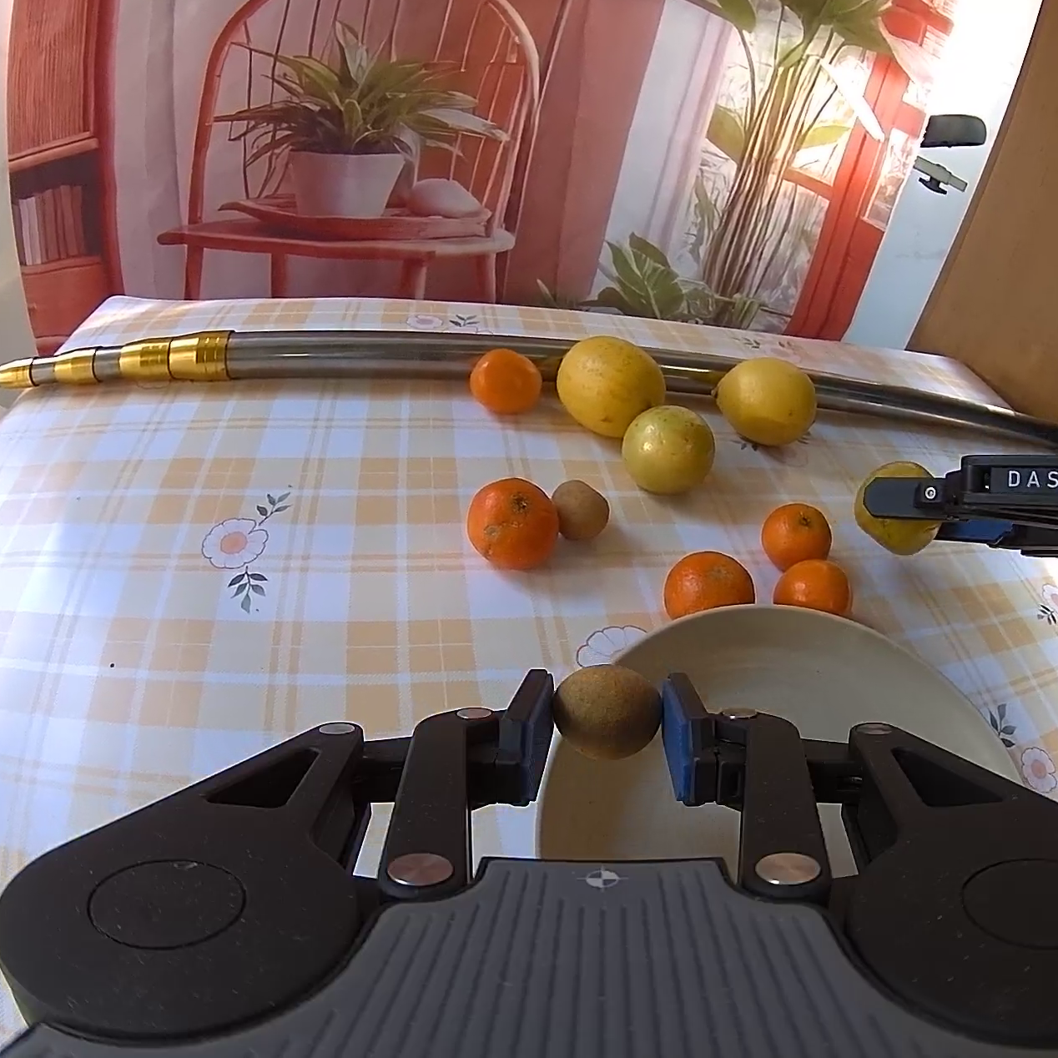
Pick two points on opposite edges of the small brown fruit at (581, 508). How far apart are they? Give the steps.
Actual size ≈ 2.7 cm
Edges: (575, 479), (589, 538)
Size in pixels = √((589 − 575)² + (538 − 479)²) = 61 px
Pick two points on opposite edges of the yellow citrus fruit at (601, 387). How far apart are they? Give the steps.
Actual size ≈ 5.3 cm
Edges: (570, 414), (645, 351)
Size in pixels = √((645 − 570)² + (414 − 351)²) = 98 px
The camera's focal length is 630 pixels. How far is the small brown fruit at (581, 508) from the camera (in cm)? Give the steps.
Depth = focal length × actual size / size in pixels = 630 × 2.7 / 61 = 27.9 cm
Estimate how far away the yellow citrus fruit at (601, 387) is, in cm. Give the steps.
Depth = focal length × actual size / size in pixels = 630 × 5.3 / 98 = 34.1 cm
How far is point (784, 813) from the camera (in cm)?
7.2
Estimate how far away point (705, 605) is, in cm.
24.4
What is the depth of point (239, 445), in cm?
28.3
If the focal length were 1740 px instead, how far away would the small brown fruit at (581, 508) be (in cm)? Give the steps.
Depth = focal length × actual size / size in pixels = 1740 × 2.7 / 61 = 77.0 cm
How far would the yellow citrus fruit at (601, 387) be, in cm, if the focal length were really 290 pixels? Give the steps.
Depth = focal length × actual size / size in pixels = 290 × 5.3 / 98 = 15.7 cm
